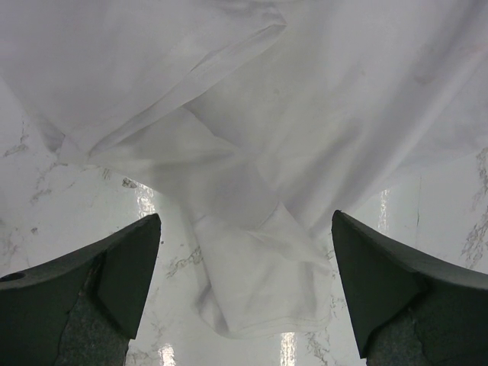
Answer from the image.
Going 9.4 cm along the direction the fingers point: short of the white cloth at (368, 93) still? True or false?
true

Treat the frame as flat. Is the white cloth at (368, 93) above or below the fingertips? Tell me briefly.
In the frame, the white cloth at (368, 93) is above the fingertips.

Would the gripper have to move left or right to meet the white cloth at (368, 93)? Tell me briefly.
Looks like right.

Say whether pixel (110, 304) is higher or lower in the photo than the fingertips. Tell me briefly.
In the photo, pixel (110, 304) appears lower than the fingertips.

